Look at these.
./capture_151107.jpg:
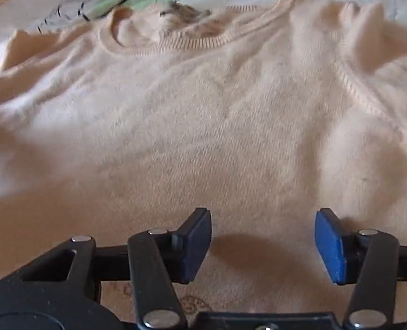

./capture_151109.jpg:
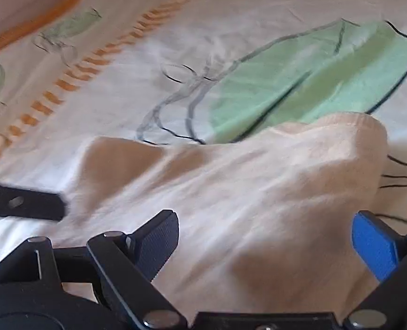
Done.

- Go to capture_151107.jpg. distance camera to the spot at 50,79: 28.0 centimetres
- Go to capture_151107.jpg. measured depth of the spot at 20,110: 26.0 centimetres
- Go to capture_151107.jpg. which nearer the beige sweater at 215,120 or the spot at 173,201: the spot at 173,201
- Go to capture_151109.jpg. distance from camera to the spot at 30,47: 69.6 centimetres
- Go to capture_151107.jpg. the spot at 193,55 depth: 25.3 centimetres
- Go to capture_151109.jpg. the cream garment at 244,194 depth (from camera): 18.5 centimetres
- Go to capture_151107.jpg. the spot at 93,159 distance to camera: 20.5 centimetres
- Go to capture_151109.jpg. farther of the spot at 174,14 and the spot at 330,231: the spot at 174,14
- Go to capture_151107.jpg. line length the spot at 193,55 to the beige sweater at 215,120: 7.4 centimetres
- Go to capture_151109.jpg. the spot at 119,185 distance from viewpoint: 24.6 centimetres
